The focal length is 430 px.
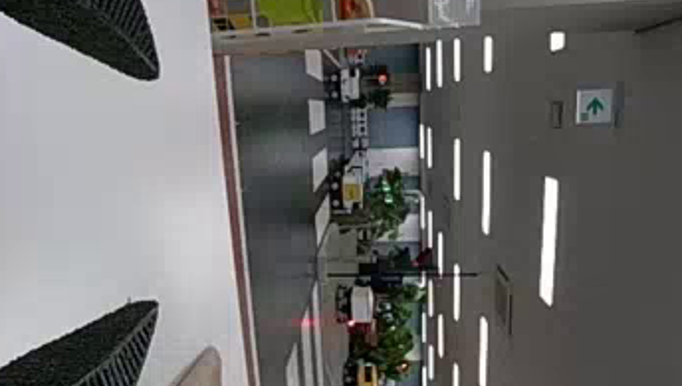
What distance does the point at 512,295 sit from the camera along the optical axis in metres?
5.497

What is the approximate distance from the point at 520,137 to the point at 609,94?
2.125 m

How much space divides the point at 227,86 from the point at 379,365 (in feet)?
18.943

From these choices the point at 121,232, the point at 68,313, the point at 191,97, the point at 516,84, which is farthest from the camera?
the point at 516,84

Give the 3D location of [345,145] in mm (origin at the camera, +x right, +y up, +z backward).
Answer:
(79, 846, -7638)

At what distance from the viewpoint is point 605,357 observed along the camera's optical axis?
10.722 ft

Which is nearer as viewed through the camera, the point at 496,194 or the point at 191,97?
the point at 191,97

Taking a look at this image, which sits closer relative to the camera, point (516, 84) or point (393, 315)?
point (516, 84)

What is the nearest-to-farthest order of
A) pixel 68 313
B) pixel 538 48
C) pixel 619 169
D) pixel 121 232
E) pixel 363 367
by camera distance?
1. pixel 68 313
2. pixel 121 232
3. pixel 619 169
4. pixel 538 48
5. pixel 363 367

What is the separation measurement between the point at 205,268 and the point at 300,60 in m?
5.666

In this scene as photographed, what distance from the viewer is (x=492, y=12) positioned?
2065mm

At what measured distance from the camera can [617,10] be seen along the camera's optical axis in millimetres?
2129

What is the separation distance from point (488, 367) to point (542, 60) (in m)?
4.715

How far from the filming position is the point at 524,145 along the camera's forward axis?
488.0cm

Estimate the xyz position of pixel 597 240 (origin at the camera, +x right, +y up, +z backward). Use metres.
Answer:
(1.980, -0.368, -3.342)

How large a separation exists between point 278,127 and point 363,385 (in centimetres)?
472.4

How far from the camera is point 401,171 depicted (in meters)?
7.574

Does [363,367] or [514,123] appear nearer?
[514,123]

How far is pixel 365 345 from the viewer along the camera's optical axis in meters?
7.375

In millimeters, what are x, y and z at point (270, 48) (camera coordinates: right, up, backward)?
(-442, 904, -2660)

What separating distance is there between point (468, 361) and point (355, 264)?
93.45 inches

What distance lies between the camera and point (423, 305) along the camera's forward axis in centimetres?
756.7

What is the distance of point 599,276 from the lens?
3.317m
